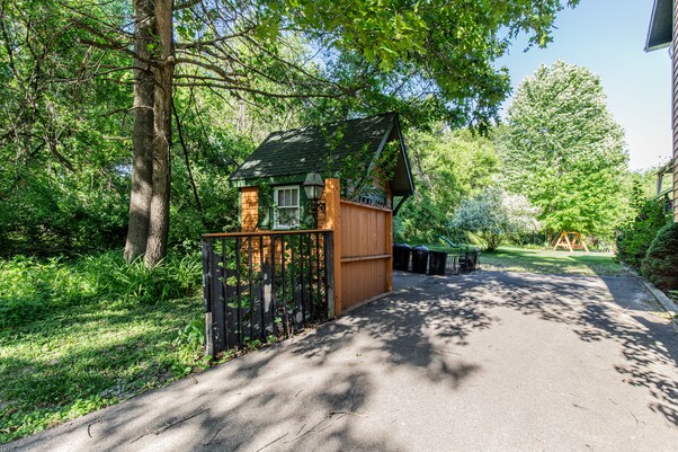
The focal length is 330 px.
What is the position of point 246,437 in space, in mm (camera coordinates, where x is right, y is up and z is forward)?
(-614, -1404, 2168)

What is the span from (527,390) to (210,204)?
9981mm

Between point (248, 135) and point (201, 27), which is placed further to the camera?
point (248, 135)

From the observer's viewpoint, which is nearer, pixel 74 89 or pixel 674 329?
pixel 674 329

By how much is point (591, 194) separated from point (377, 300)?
1834cm

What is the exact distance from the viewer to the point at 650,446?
2.06m

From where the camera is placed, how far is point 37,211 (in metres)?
8.12

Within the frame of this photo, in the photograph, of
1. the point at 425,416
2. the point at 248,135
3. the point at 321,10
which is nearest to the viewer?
the point at 425,416

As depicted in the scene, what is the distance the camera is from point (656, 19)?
8.26 meters

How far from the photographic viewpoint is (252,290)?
148 inches

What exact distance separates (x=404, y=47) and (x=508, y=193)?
22.9 meters

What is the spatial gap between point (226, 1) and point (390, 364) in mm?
6606

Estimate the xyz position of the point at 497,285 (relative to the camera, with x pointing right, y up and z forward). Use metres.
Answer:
(3.93, -1.49, 8.05)

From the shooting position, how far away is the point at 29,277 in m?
6.13

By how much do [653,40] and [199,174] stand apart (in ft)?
45.4

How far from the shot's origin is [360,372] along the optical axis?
10.4 feet

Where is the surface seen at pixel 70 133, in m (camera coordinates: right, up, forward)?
(-5.99, 2.06, 7.48)

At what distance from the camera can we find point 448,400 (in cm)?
264

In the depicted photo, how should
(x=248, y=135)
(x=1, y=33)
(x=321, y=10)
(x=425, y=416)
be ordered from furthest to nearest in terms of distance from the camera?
(x=248, y=135)
(x=1, y=33)
(x=321, y=10)
(x=425, y=416)

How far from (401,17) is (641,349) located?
4.76 m

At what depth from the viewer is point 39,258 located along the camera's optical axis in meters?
8.23

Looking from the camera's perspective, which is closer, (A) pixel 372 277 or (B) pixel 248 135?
(A) pixel 372 277

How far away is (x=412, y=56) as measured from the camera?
6.50m
